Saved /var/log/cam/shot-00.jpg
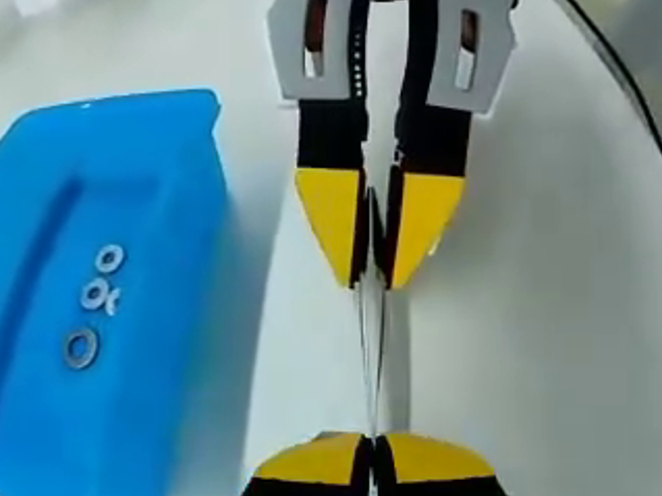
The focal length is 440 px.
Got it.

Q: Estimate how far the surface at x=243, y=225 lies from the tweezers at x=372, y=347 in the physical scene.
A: 0.082 meters
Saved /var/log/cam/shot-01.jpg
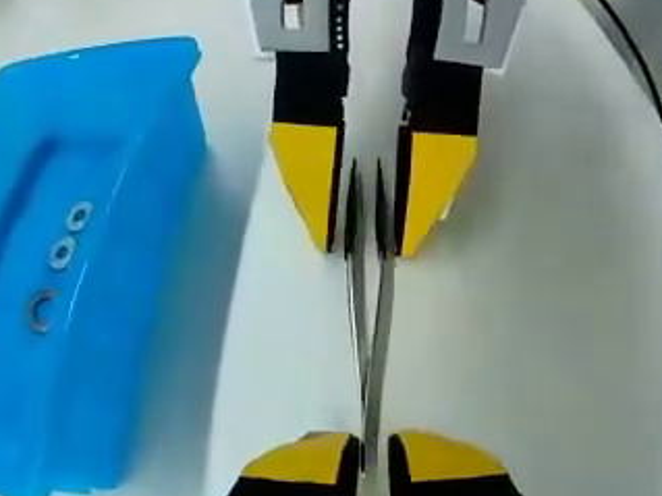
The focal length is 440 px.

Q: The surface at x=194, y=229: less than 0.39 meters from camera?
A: Yes
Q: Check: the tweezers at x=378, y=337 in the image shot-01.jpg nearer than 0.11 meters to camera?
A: No
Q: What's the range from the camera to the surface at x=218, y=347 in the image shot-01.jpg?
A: 0.142 meters
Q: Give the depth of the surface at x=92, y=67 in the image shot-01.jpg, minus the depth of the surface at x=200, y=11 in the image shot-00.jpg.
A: -0.187 meters
